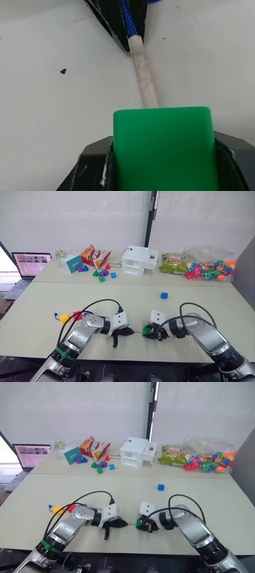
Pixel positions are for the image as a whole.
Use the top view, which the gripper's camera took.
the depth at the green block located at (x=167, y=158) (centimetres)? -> Approximately 7.9 centimetres.
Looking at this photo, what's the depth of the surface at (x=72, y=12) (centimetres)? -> Close to 13.0 centimetres.
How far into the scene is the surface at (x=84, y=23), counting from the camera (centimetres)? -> Depth: 12.8 centimetres.
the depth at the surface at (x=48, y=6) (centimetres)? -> 13.2 centimetres from the camera.
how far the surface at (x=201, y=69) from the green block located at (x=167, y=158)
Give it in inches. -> It comes to 1.9 inches.
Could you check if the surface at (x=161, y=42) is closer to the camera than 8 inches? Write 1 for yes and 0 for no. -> 1
